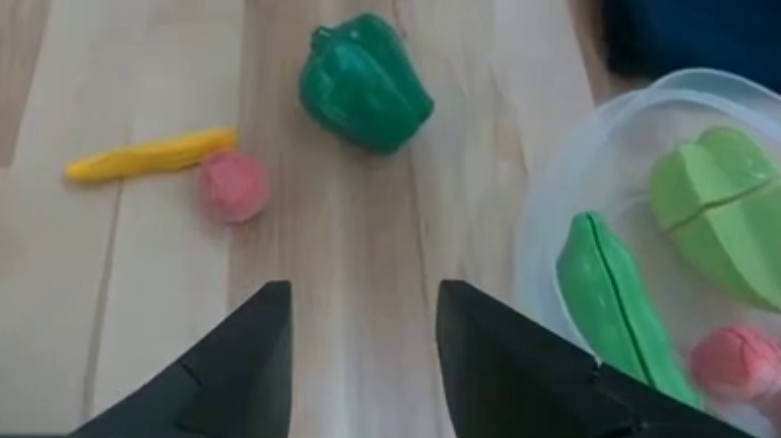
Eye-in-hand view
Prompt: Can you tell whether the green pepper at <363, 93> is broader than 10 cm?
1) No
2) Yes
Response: 1

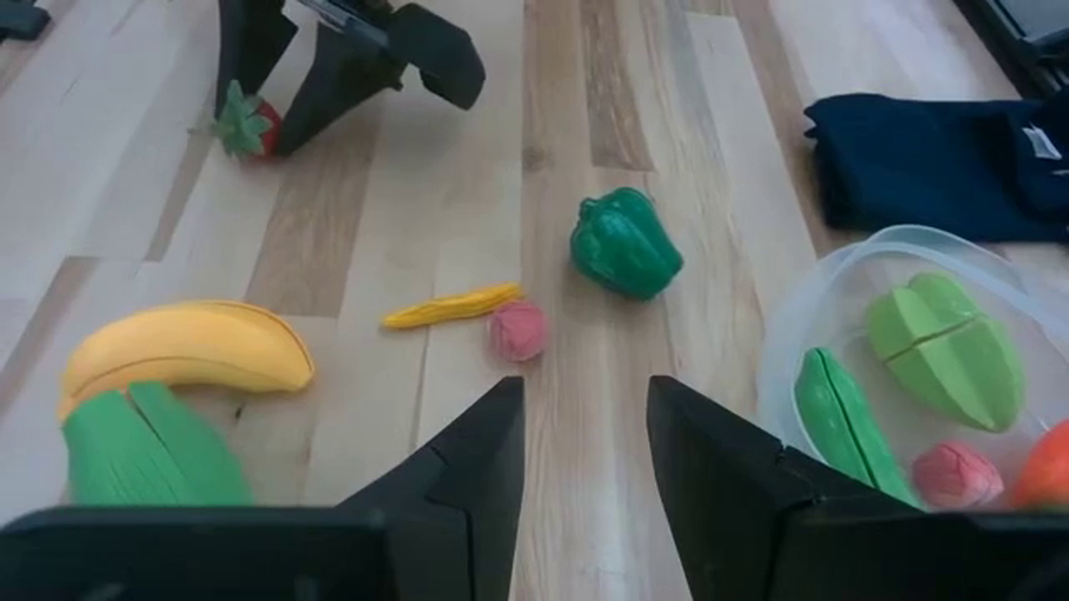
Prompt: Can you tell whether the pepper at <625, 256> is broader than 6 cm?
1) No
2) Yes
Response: 1

